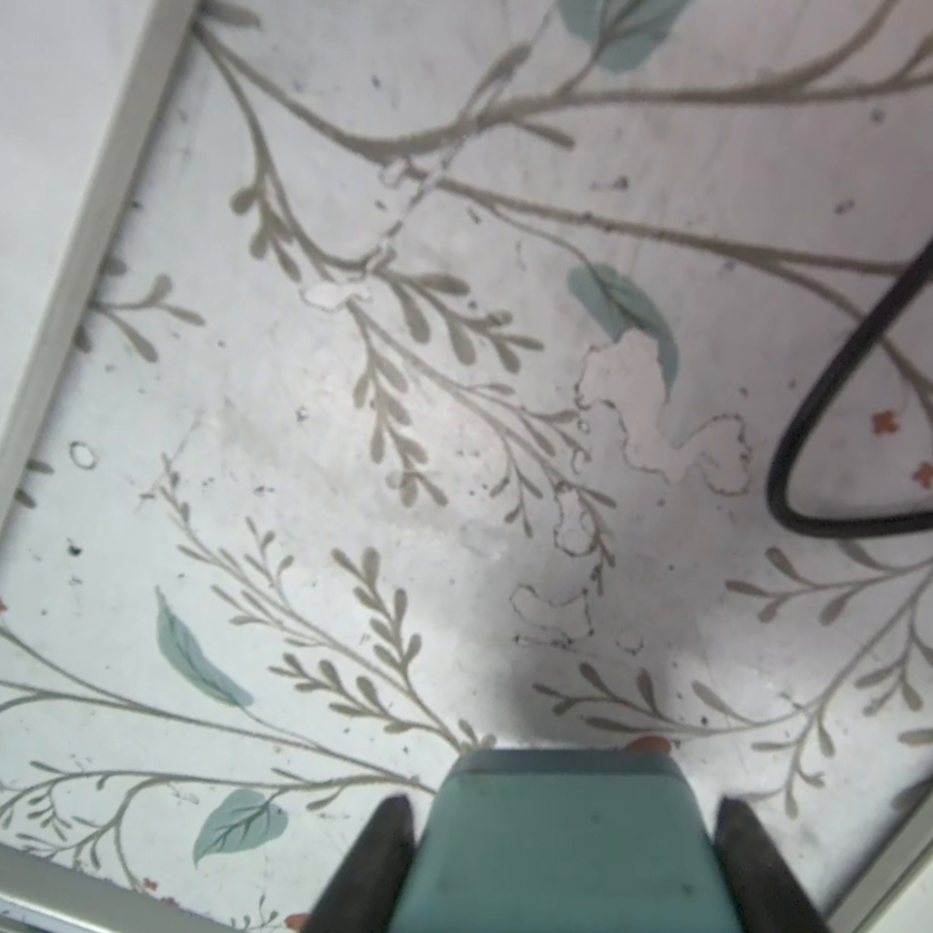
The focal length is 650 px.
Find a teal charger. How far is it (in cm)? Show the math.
Position in the image: (563, 900)
Edges: (396, 907), (734, 907)
Size in pixels = 734 - 396 = 338 px
True size ~ 3.8 cm
Distance from the camera = focal length * true size / size in pixels = 650 * 3.8 / 338 = 7.3 cm
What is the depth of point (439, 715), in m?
0.130
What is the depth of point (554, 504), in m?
0.107
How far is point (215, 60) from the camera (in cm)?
8.5
